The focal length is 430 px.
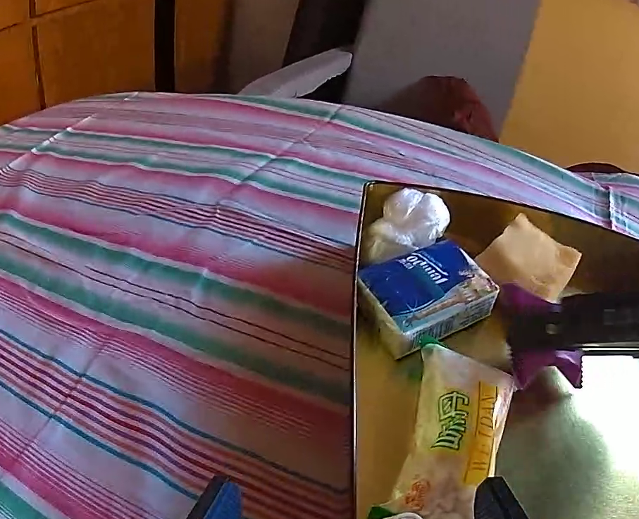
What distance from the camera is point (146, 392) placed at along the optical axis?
0.690 ft

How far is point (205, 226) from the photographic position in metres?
0.331

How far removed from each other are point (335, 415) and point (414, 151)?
0.343m

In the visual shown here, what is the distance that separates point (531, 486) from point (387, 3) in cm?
103.2

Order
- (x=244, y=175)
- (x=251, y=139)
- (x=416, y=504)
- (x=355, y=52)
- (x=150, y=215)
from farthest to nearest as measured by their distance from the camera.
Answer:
(x=355, y=52), (x=251, y=139), (x=244, y=175), (x=150, y=215), (x=416, y=504)

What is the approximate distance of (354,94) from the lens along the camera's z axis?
3.313ft

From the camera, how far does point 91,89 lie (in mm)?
860

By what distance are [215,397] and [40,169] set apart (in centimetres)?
39.4

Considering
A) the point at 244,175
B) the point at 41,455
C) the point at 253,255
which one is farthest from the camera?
the point at 244,175

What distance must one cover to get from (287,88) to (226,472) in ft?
2.204

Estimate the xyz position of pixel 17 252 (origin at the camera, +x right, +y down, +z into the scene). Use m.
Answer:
(-0.253, -0.023, 0.303)

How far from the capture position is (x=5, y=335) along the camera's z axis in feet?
0.772

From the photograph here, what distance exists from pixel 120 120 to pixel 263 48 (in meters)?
0.918

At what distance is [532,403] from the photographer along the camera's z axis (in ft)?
0.718

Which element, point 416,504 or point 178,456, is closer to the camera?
point 416,504

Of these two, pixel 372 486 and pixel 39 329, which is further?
pixel 39 329

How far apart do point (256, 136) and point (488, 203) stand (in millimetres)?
277

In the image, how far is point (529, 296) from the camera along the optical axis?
0.739 feet

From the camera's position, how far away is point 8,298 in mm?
264

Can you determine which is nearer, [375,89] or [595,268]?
[595,268]

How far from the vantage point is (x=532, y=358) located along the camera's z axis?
0.660 feet

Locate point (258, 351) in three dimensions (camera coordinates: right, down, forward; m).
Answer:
(-0.035, 0.051, 0.239)

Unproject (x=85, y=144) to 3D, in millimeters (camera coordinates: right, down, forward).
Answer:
(-287, -159, 471)
